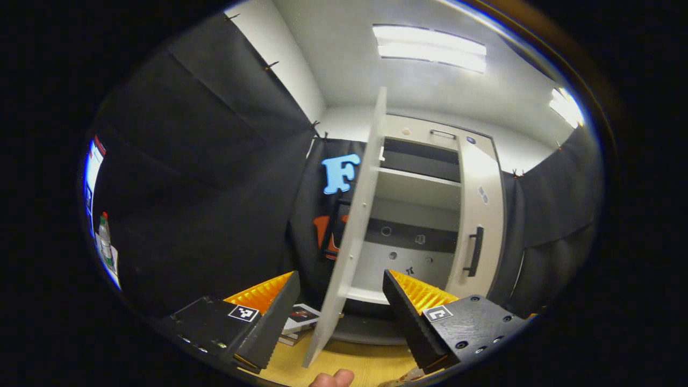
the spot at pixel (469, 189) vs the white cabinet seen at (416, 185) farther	The white cabinet seen at (416, 185).
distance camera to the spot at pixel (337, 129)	211.3 centimetres.
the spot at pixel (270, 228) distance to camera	98.1 centimetres.
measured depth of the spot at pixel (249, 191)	78.7 centimetres.
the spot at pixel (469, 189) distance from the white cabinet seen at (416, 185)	18.2 centimetres.
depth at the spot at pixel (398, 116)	60.8 centimetres.
